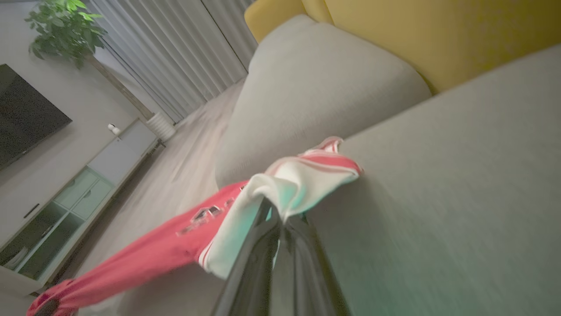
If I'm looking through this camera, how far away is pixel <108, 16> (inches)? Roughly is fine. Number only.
114
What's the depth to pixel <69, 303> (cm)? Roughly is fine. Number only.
25
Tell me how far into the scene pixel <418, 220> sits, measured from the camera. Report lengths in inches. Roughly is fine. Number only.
7
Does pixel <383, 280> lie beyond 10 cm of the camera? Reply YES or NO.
YES
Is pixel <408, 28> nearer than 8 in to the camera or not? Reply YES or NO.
NO
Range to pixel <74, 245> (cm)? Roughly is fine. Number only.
169
